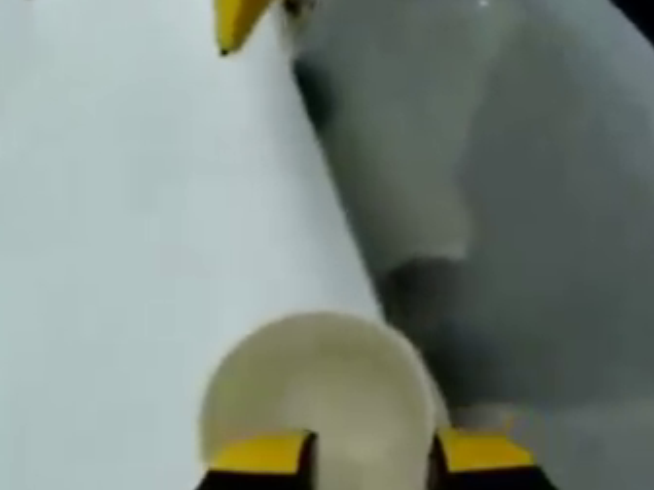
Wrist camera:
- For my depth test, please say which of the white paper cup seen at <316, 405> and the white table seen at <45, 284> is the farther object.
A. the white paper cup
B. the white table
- B.
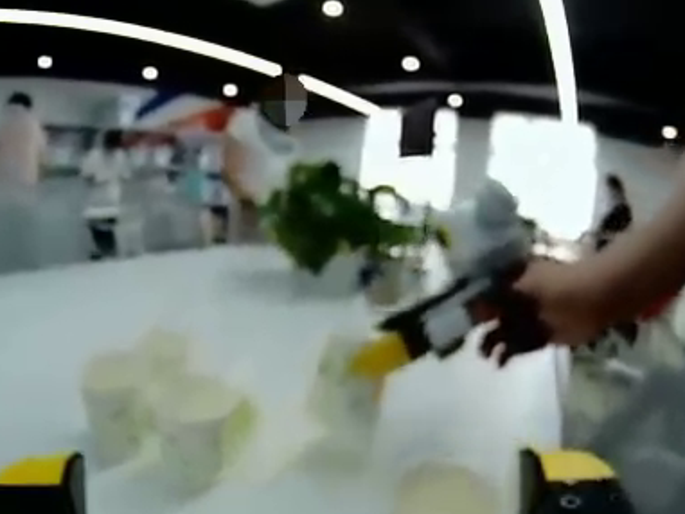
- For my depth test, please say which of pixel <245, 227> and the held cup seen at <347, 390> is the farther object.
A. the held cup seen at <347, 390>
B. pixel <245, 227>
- B.
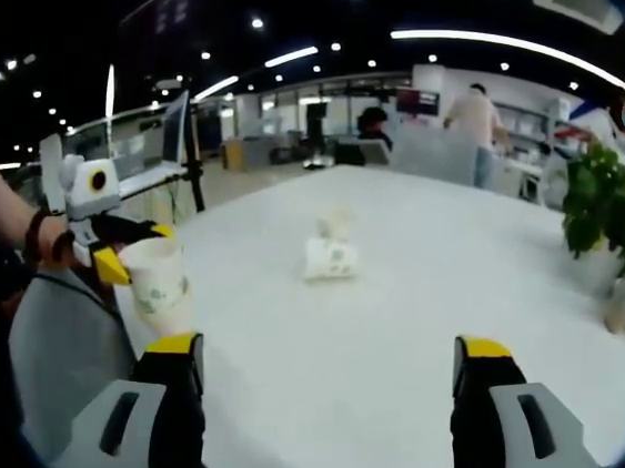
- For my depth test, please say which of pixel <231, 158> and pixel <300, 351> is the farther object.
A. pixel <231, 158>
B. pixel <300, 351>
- A.
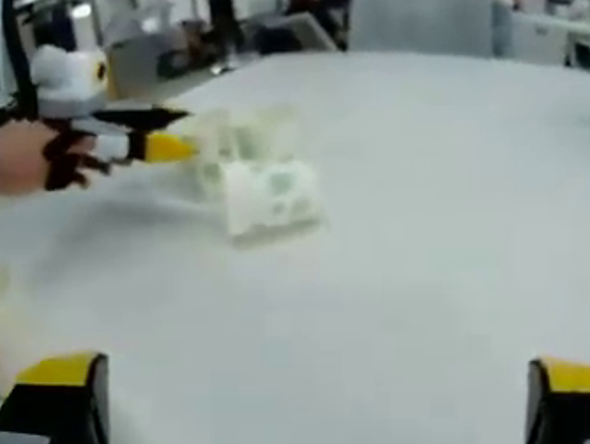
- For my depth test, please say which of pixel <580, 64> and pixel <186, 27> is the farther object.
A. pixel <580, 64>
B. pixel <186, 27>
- B.
